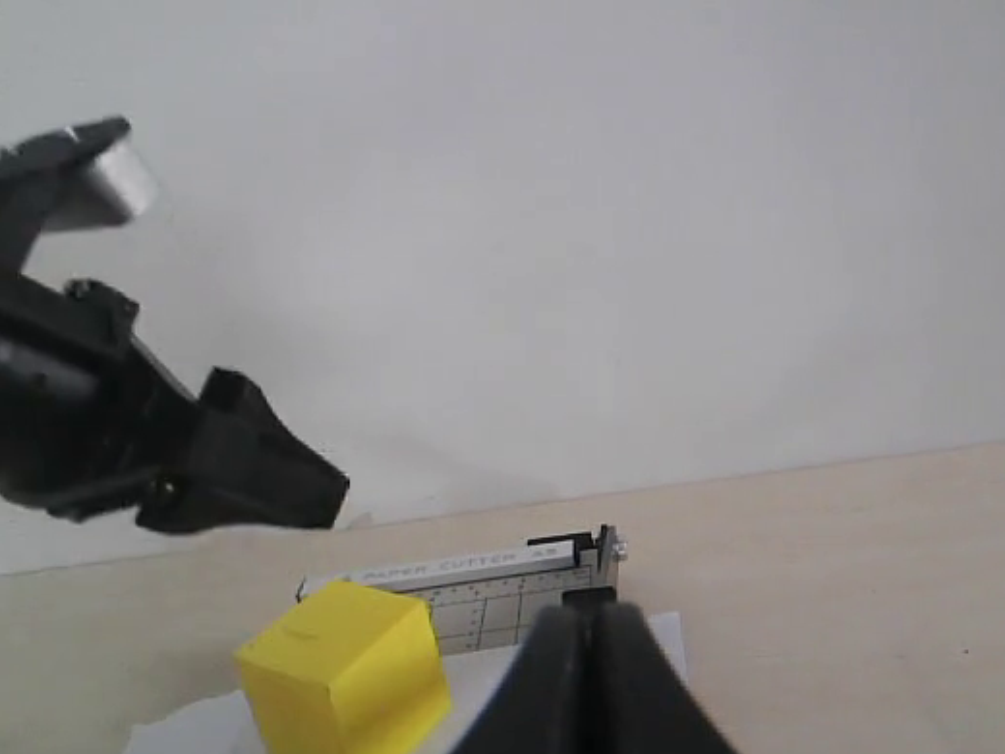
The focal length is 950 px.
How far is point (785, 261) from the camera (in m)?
0.63
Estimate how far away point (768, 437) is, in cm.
68.5
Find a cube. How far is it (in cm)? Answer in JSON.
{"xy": [346, 681], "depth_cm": 39.5}
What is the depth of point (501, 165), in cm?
60.9
